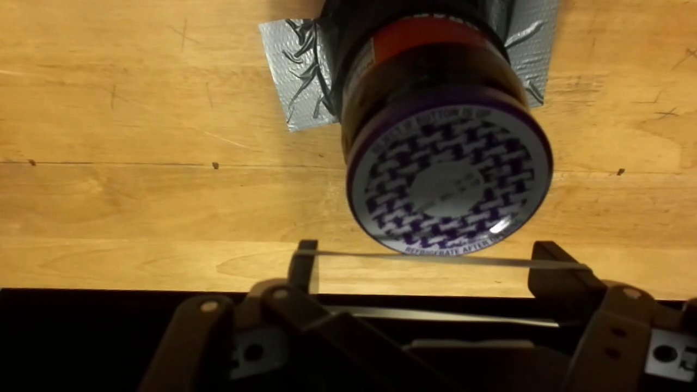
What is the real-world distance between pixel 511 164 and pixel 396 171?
34 mm

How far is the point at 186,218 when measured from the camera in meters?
0.33

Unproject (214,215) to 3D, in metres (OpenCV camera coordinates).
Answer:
(-0.110, 0.014, 0.323)

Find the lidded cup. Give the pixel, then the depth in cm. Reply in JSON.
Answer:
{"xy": [444, 145], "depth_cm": 11.4}

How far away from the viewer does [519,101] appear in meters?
0.12

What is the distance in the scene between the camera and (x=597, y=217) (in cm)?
31.3

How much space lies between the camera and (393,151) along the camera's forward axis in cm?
11.7

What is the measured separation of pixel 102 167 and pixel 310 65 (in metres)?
0.18

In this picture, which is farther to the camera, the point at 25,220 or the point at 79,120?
the point at 25,220

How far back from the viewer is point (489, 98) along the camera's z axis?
107mm

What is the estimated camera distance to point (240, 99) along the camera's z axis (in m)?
0.26

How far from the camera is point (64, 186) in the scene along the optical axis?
30.8 centimetres

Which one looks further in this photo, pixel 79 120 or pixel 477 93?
pixel 79 120

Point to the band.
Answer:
[493, 262]

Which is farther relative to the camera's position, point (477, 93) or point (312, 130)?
point (312, 130)

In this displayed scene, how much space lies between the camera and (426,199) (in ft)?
0.42

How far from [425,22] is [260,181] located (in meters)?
0.19

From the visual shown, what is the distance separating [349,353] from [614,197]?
29.6 centimetres

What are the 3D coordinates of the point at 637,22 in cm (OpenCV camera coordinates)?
(15.9, -9.7, 22.1)
